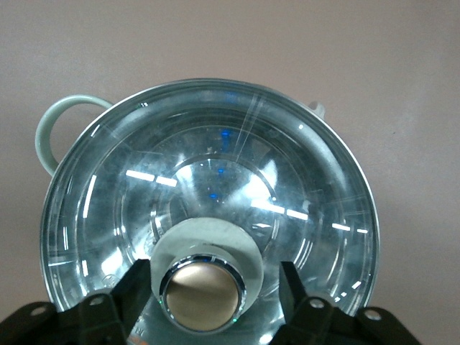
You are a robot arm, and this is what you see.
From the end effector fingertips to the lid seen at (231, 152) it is 0.12 meters.
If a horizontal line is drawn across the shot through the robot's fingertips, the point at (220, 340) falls below it.
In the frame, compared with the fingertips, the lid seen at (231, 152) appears higher.
